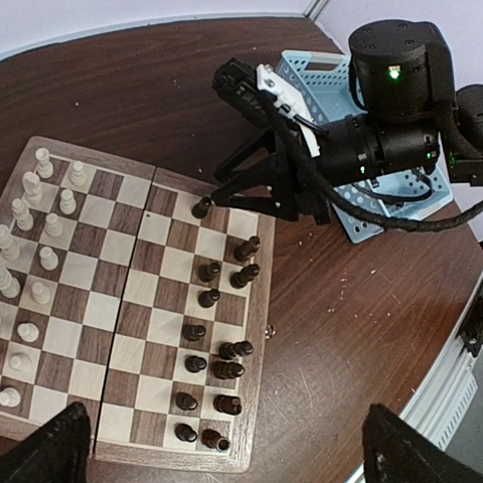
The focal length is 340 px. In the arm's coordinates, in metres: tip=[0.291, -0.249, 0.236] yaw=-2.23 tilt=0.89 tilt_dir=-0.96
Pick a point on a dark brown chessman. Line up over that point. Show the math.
Dark brown chessman: at (243, 252)
Where the gripper would land: (146, 400)
Gap right in the image: about 0.082 m
Gap up in the image: about 0.144 m
Image right, in the arm's axes = (cos(yaw), sin(yaw)) = (cos(-2.23), sin(-2.23)) = (-0.612, -0.790)
Image up, in the arm's axes = (-sin(yaw), cos(yaw)) = (0.790, -0.612)
Move = gap right * image right + gap up * image up = 0.082 * (-0.612, -0.790) + 0.144 * (0.790, -0.612) = (0.064, -0.153) m
Goal = tip + move = (0.291, -0.249) + (0.064, -0.153) = (0.355, -0.402) m
Distance to move = sqrt(0.064^2 + (-0.153)^2) = 0.166 m
Lined up to begin with (within 0.02 m)? 0.166 >= 0.02, so no
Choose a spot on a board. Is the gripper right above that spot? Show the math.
Board: at (109, 351)
Where the gripper would land: (146, 400)
Gap right in the image: about -0.035 m
Gap up in the image: about 0.040 m
Image right, in the arm's axes = (cos(yaw), sin(yaw)) = (cos(-2.23), sin(-2.23)) = (-0.612, -0.790)
Image up, in the arm's axes = (-sin(yaw), cos(yaw)) = (0.790, -0.612)
Move = gap right * image right + gap up * image up = -0.035 * (-0.612, -0.790) + 0.040 * (0.790, -0.612) = (0.053, 0.003) m
Goal = tip + move = (0.291, -0.249) + (0.053, 0.003) = (0.344, -0.246) m
Distance to move = sqrt(0.053^2 + 0.003^2) = 0.053 m
Lined up (within 0.02 m)? 0.053 >= 0.02, so no
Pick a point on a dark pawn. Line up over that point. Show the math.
Dark pawn: at (250, 272)
Where the gripper would land: (146, 400)
Gap right in the image: about 0.082 m
Gap up in the image: about 0.116 m
Image right, in the arm's axes = (cos(yaw), sin(yaw)) = (cos(-2.23), sin(-2.23)) = (-0.612, -0.790)
Image up, in the arm's axes = (-sin(yaw), cos(yaw)) = (0.790, -0.612)
Move = gap right * image right + gap up * image up = 0.082 * (-0.612, -0.790) + 0.116 * (0.790, -0.612) = (0.041, -0.136) m
Goal = tip + move = (0.291, -0.249) + (0.041, -0.136) = (0.332, -0.385) m
Distance to move = sqrt(0.041^2 + (-0.136)^2) = 0.142 m
Lined up to begin with (within 0.02 m)? 0.142 >= 0.02, so no
